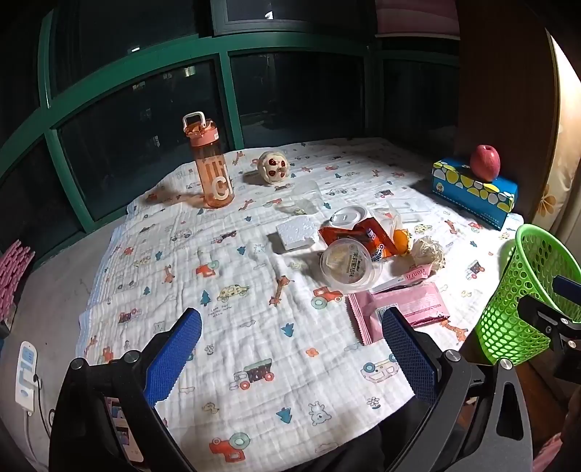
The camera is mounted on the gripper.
Less than 5 in between the lens and the crumpled paper ball near (430, 252)? (yes/no)
Answer: No.
Tell me by how much the blue tissue box near (472, 189) is farther from the camera than the orange Ovaltine wrapper near (363, 236). Report lengths in inches.
Answer: 3.1 in.
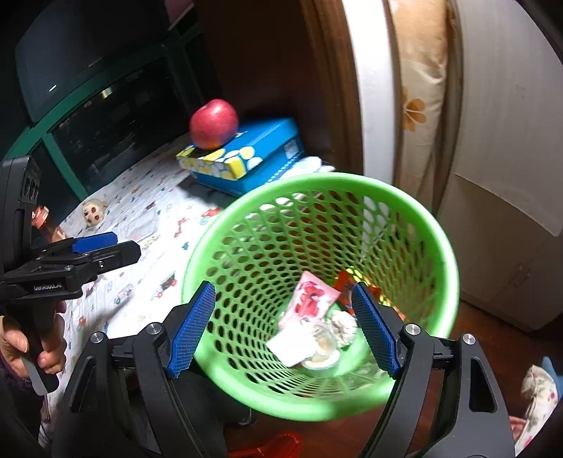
Less than 20 in between the lens and the pink wrapper near (311, 298)? (yes/no)
Answer: Yes.
